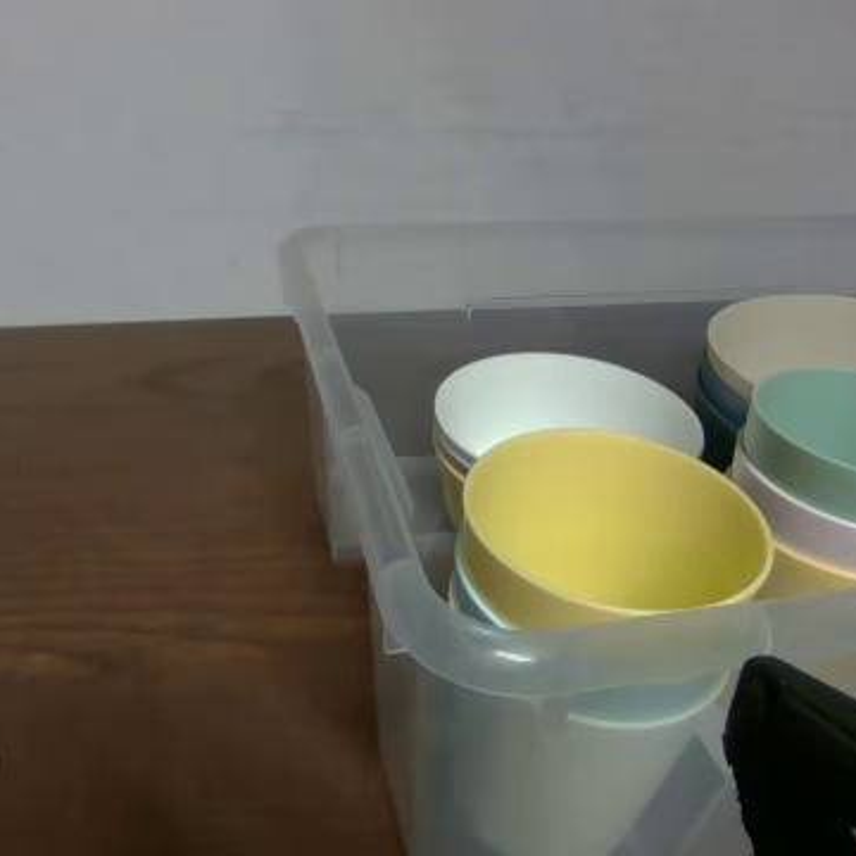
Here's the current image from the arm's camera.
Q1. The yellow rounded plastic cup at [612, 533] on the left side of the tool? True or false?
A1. False.

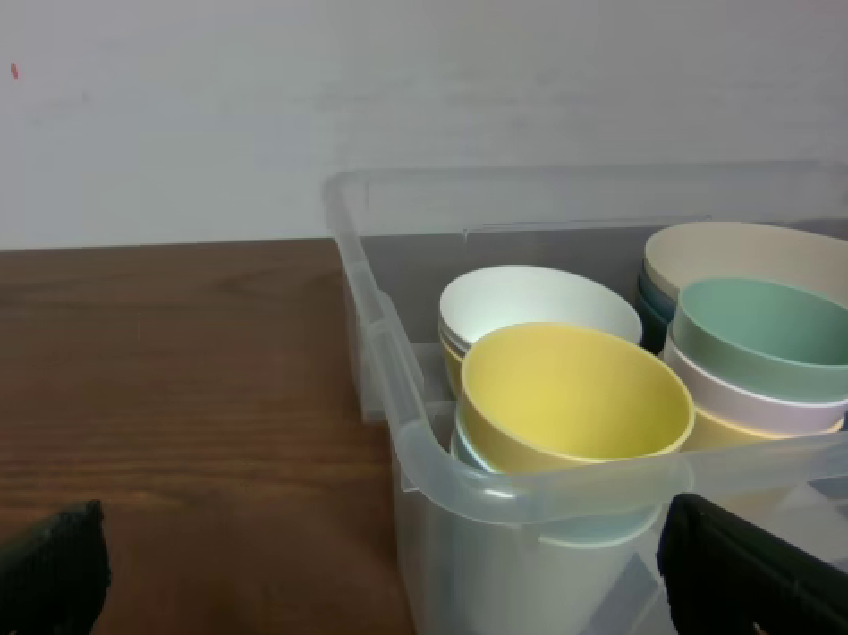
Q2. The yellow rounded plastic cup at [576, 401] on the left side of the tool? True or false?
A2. False.

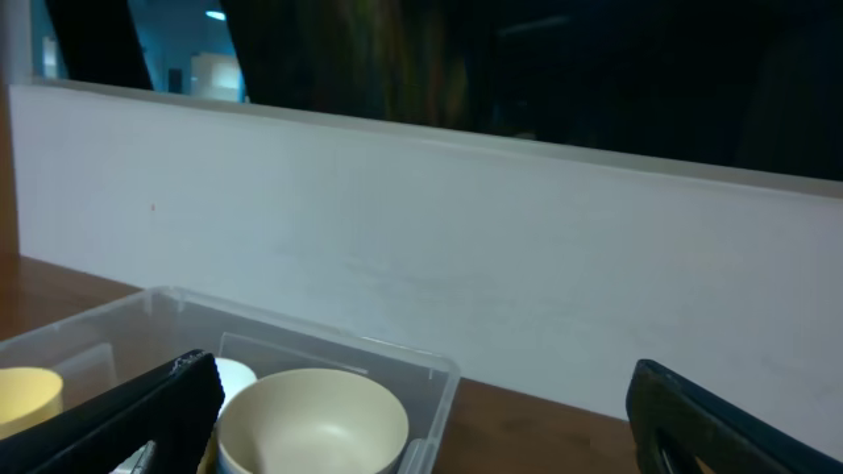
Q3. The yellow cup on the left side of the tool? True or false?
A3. True.

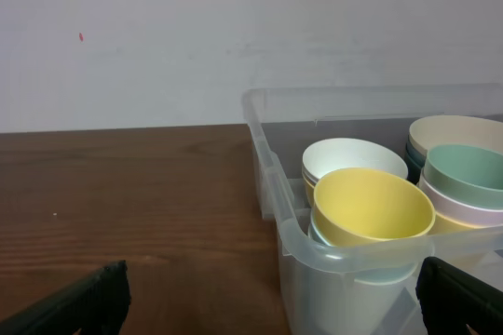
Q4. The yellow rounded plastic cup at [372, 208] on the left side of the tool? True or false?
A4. False.

